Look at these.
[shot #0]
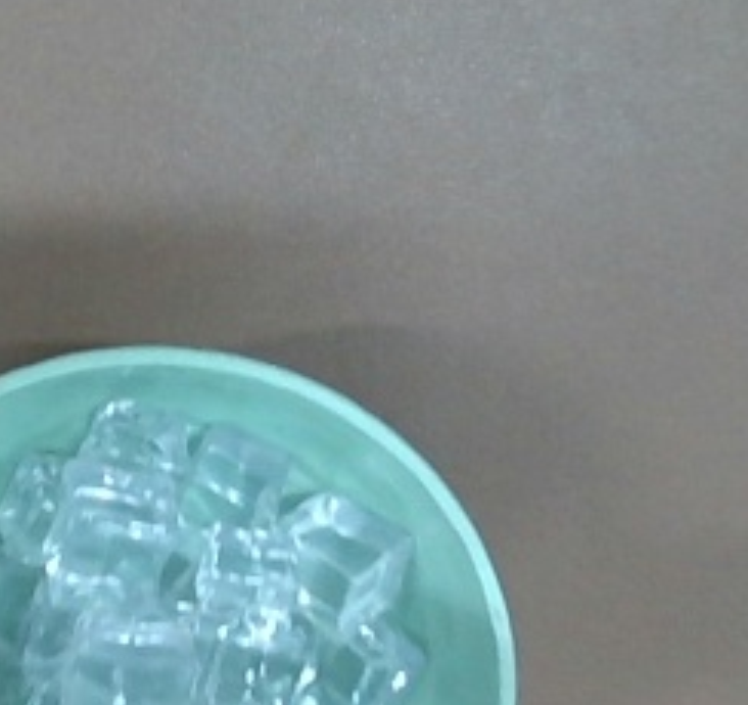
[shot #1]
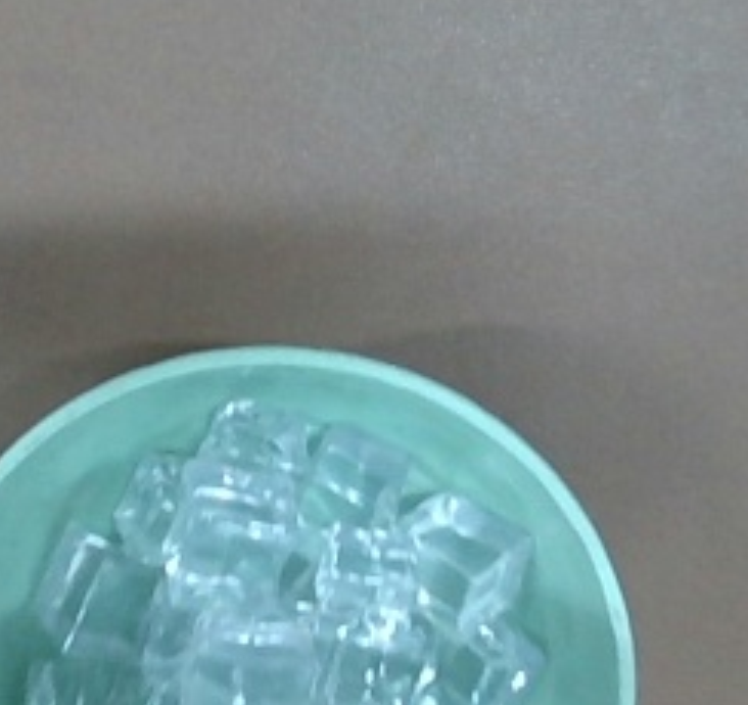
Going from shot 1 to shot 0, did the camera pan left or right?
Right.
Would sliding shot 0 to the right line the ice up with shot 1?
Yes.
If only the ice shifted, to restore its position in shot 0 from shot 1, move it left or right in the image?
Left.
